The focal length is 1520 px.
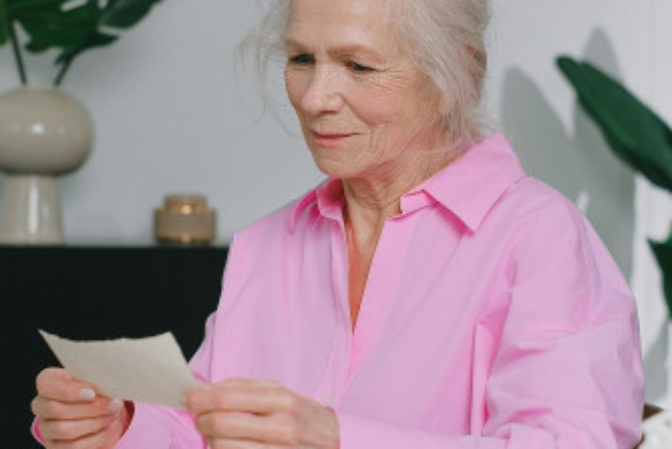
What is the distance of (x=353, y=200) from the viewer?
1955 millimetres

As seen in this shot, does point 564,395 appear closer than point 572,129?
Yes

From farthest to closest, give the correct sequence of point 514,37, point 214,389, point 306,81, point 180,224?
point 514,37 → point 180,224 → point 306,81 → point 214,389

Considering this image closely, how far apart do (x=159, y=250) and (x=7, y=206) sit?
37 cm

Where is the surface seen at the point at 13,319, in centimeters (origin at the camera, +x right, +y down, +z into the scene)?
(-64, 19, 301)

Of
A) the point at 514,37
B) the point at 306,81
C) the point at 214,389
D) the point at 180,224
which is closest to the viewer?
the point at 214,389

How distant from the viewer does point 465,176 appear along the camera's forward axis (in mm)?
1861

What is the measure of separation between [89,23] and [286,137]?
2.76 ft

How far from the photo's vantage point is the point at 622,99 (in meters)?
4.17

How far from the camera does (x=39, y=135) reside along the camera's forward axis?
3.23 metres

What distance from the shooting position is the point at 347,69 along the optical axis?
6.03ft

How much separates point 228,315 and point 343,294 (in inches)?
6.5

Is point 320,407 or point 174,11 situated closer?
point 320,407

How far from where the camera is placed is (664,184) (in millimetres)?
4218

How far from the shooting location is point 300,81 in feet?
6.11

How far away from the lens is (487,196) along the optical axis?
1.82 m

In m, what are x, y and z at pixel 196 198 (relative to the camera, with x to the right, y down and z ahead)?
(-0.32, -0.06, 3.48)

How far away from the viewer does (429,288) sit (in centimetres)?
179

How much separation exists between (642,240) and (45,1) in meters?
2.25

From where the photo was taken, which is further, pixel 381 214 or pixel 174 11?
pixel 174 11

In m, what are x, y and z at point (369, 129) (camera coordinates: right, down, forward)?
(0.04, -0.12, 1.85)

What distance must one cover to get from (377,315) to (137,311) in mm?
1429

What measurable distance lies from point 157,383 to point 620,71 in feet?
11.7
